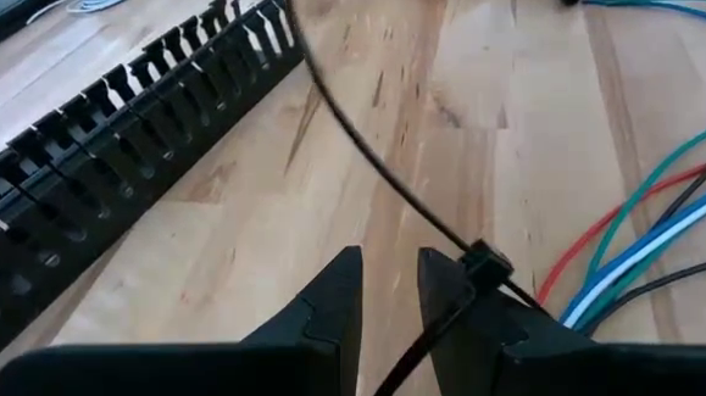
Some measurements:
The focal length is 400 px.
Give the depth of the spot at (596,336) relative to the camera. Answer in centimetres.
~12.5 centimetres
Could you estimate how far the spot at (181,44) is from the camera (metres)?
~0.257 metres
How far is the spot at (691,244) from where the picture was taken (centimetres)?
~13.9 centimetres
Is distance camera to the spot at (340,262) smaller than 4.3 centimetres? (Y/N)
N
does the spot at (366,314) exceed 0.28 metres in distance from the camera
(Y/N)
N
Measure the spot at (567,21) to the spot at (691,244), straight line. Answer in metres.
~0.174 metres
